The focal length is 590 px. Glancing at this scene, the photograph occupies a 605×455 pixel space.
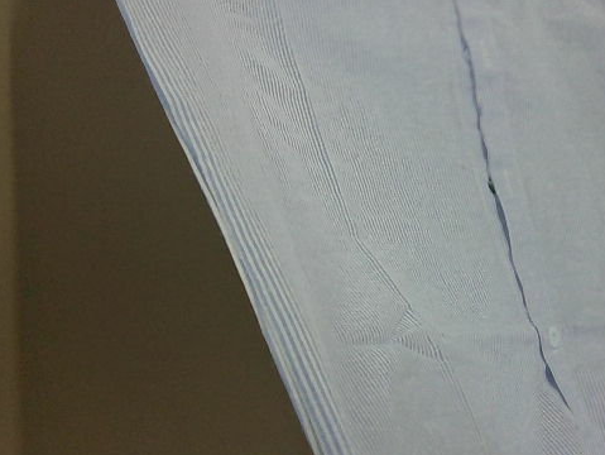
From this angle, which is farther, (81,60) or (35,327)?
(81,60)

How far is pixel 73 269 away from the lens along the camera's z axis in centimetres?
36.0

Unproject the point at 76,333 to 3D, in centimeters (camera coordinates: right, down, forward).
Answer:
(-13.5, 6.3, 35.4)

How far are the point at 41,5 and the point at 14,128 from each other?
0.086m

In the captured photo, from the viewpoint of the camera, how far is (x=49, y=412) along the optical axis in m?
0.344

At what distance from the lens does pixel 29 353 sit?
0.347 metres

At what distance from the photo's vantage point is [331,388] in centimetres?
24.0

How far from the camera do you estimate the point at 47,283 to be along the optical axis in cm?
35.5

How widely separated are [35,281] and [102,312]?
4.3 centimetres

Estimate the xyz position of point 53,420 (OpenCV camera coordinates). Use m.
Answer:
(-0.144, 0.112, 0.343)

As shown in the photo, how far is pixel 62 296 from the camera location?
35.6cm

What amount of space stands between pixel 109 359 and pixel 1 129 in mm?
156

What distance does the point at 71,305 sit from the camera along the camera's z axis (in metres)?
0.356

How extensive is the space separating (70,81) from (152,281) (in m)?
0.140

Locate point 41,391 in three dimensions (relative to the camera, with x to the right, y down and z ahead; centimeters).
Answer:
(-15.2, 9.5, 34.5)

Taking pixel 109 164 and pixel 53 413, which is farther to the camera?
pixel 109 164

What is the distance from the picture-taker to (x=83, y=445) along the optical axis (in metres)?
0.344

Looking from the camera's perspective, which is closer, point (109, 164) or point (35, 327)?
point (35, 327)

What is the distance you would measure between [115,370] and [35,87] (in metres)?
0.185

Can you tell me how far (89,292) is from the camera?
36.0 centimetres
